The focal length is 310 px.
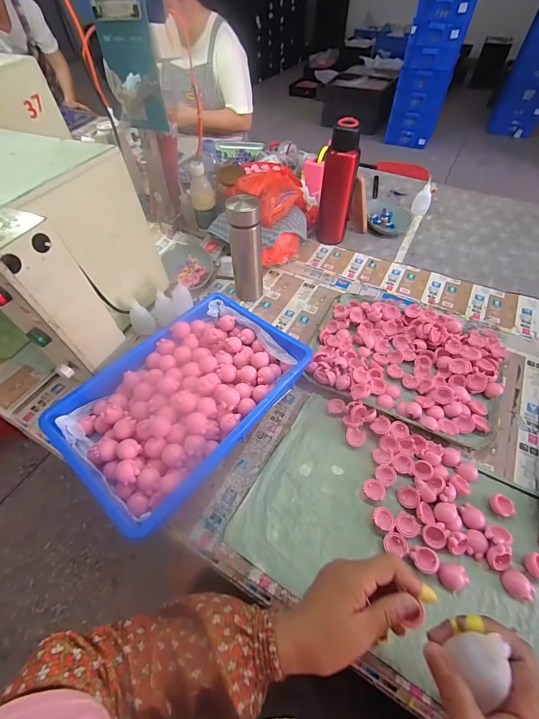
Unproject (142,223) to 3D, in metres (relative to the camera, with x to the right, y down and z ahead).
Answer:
(-0.242, -0.259, 0.592)

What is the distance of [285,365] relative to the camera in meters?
0.54

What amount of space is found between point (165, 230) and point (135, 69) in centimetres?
33.0

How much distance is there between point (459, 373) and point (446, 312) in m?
0.19

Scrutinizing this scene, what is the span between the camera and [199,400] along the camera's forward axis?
1.522 feet

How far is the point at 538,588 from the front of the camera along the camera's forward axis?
1.263ft

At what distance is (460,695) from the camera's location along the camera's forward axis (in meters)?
0.25

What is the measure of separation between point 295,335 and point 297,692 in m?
0.52

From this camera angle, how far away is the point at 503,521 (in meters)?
0.43

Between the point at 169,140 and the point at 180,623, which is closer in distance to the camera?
the point at 180,623

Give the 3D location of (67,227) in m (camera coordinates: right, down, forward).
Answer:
(-0.308, -0.201, 0.473)

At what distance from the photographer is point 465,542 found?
15.86 inches

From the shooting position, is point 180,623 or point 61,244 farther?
point 61,244

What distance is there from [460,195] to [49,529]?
5.815 feet

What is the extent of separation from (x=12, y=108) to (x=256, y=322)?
3.920 feet

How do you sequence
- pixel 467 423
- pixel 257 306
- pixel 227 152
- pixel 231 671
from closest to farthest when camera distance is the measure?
pixel 231 671
pixel 467 423
pixel 257 306
pixel 227 152

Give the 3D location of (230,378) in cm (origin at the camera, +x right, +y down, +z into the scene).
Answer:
(-6.4, 3.1, 51.0)

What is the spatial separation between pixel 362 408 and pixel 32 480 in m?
1.32

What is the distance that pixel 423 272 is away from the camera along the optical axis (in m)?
0.75

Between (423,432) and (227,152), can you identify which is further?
(227,152)

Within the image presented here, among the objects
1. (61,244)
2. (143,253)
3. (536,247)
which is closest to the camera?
(61,244)

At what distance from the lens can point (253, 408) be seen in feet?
1.54

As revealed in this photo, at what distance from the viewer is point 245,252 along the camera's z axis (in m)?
0.62
